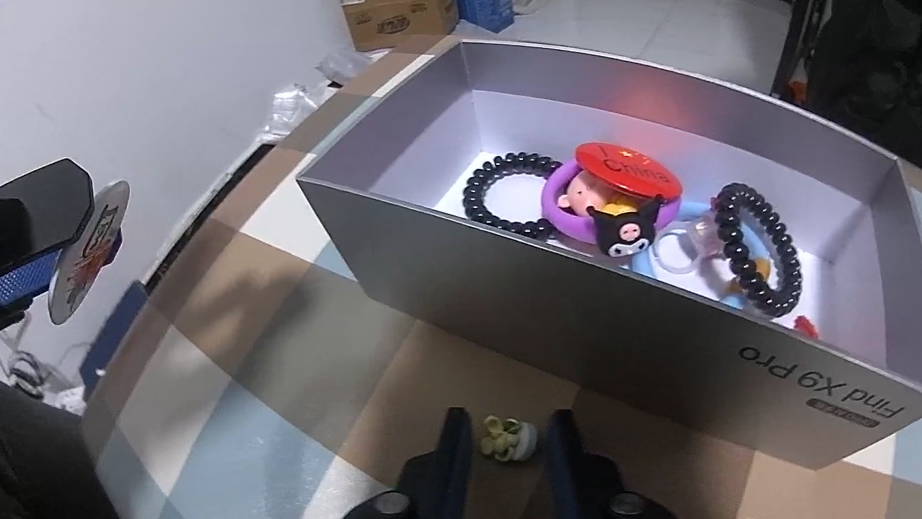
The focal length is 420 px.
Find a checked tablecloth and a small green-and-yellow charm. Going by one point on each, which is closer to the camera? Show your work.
Checked tablecloth: at (239, 330), depth ≈ 15.8 cm
Small green-and-yellow charm: at (507, 437), depth ≈ 12.2 cm
Comparison: 12.2 < 15.8
Answer: small green-and-yellow charm
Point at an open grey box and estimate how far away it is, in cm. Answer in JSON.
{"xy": [637, 330], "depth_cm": 9.2}
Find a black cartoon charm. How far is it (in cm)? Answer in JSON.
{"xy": [625, 234], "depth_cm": 13.2}
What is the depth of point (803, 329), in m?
0.113
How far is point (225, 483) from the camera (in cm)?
12.3
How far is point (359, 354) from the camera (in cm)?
14.7
